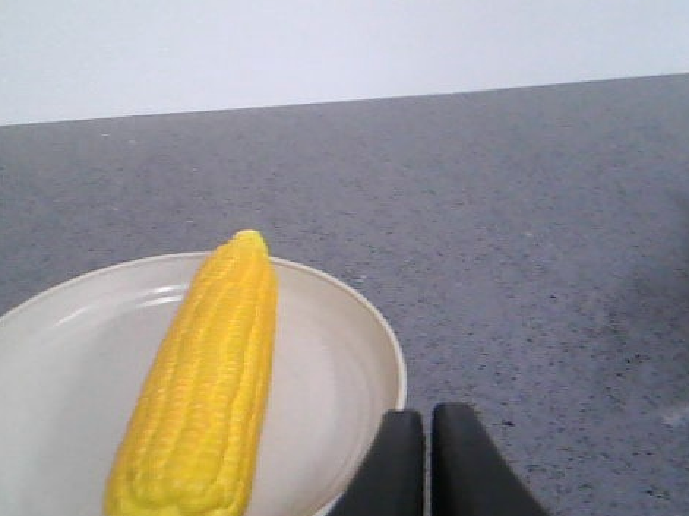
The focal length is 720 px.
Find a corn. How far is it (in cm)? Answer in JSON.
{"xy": [205, 385], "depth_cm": 28.0}
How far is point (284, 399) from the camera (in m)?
0.329
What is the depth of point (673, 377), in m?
0.362
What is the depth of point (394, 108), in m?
0.624
